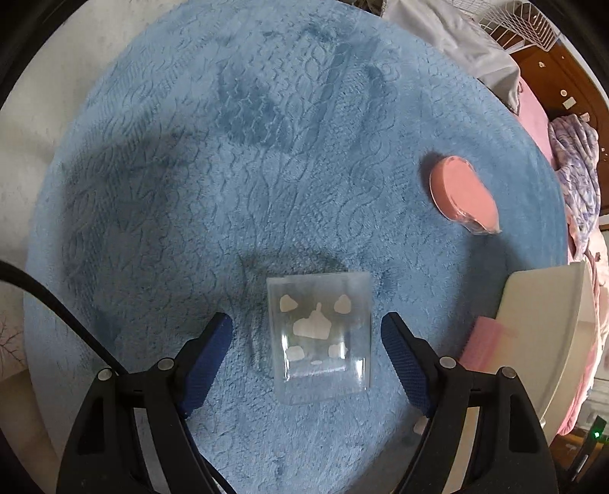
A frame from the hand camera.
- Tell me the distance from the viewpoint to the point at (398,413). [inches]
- approximately 5.4 inches
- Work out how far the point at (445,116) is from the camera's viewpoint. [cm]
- approximately 15.7 centimetres
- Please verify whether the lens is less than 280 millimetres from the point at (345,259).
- yep
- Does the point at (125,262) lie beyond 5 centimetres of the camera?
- yep
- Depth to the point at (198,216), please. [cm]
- approximately 11.8 centimetres
